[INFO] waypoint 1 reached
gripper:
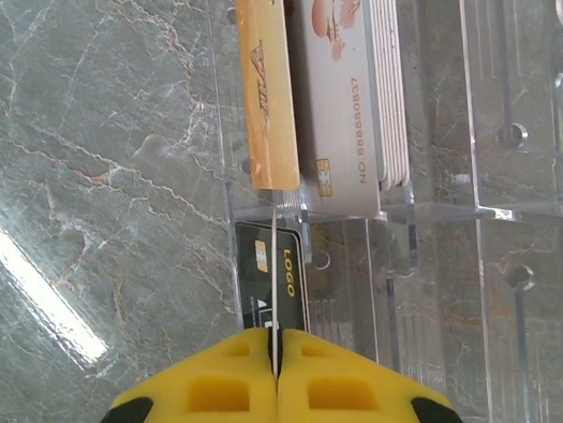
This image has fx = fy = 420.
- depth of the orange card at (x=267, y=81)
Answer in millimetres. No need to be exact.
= 136
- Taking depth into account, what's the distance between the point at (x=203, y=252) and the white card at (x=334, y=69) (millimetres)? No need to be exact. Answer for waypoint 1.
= 100
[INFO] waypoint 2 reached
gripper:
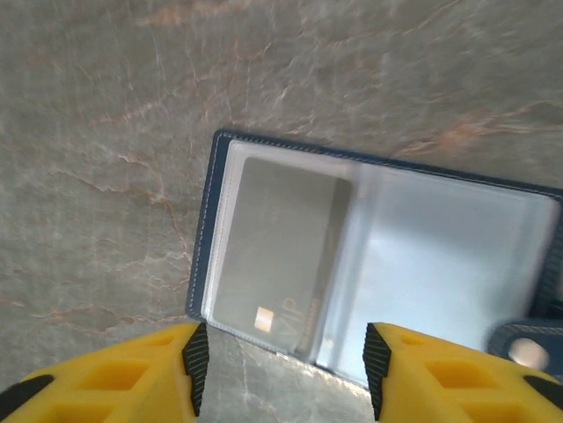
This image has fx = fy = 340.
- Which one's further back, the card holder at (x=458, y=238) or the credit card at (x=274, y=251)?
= credit card
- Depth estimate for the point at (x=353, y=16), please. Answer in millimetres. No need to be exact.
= 154
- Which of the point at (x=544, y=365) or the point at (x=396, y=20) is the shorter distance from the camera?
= point at (x=544, y=365)
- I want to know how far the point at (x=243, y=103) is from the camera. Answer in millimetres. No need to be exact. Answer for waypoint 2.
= 176
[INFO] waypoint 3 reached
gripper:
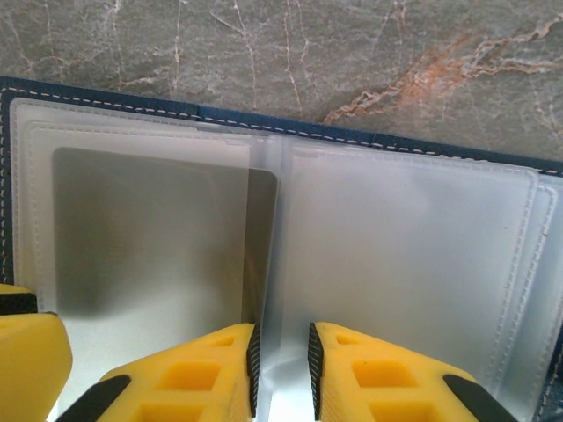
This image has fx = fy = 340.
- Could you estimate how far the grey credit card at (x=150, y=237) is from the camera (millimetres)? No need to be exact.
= 89
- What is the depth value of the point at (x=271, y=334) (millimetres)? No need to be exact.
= 92
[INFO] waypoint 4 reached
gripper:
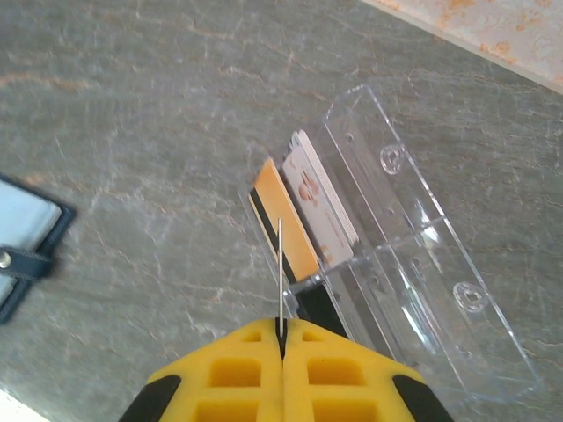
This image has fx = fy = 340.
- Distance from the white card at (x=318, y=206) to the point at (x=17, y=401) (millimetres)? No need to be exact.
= 264
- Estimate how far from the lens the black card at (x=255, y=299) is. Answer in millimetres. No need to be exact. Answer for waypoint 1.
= 160
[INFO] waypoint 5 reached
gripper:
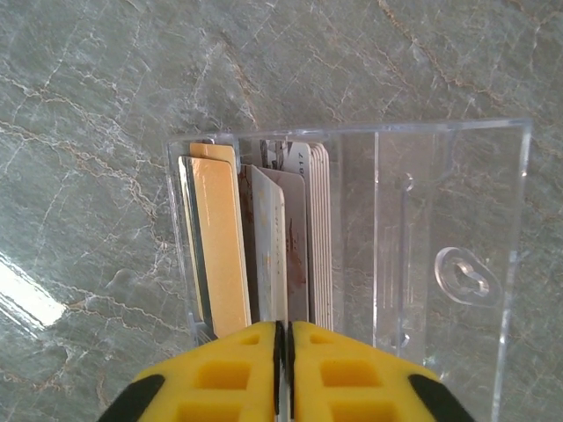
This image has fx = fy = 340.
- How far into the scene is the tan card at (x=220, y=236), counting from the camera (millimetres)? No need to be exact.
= 137
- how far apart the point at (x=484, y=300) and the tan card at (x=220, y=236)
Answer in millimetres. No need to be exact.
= 186
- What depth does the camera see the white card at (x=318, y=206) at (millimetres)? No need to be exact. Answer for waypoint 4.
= 237
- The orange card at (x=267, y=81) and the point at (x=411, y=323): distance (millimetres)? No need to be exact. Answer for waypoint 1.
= 118
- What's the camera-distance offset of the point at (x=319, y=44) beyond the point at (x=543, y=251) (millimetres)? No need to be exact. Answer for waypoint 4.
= 55
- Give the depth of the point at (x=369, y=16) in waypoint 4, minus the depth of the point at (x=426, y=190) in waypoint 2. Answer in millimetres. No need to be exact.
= 232
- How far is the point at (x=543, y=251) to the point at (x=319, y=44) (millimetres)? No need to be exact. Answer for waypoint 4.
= 288
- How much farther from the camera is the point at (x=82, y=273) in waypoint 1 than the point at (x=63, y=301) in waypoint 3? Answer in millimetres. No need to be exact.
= 84
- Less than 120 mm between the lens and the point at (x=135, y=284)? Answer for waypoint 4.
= no
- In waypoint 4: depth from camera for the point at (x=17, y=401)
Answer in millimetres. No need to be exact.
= 252
